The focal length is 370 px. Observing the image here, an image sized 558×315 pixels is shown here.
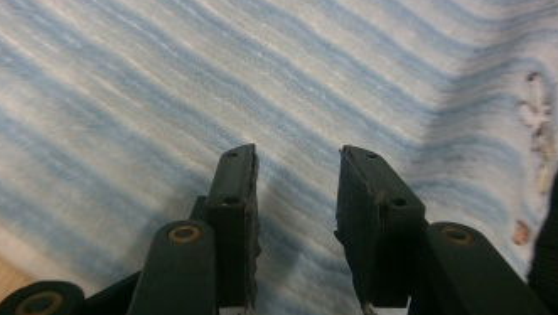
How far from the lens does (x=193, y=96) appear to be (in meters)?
0.141

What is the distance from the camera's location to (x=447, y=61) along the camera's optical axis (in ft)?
0.554

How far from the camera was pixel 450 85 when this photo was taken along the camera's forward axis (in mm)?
166

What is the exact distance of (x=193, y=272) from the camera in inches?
2.33

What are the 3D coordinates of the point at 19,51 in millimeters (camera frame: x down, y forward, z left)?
(-40, 133, 97)

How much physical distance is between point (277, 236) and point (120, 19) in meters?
0.105

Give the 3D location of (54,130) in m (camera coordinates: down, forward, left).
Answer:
(-0.010, 0.128, 0.081)

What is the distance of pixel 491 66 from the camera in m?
0.166

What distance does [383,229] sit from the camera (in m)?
0.075

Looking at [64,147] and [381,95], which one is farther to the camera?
[381,95]

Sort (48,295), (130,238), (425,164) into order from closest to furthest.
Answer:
1. (48,295)
2. (130,238)
3. (425,164)

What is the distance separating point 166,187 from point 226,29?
0.070 meters

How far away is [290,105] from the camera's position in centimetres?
14.8

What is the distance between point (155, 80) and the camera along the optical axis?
5.50 inches

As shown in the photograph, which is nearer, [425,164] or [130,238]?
[130,238]

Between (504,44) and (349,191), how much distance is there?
132mm

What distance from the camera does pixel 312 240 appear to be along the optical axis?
13.5 cm

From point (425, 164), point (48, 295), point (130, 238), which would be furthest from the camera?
point (425, 164)

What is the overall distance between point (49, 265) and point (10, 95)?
0.063 metres

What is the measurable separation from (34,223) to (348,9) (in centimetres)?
15.1

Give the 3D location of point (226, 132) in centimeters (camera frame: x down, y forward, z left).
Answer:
(-1.0, 14.0, 2.0)

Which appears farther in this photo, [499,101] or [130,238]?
[499,101]

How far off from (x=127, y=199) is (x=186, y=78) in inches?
2.03
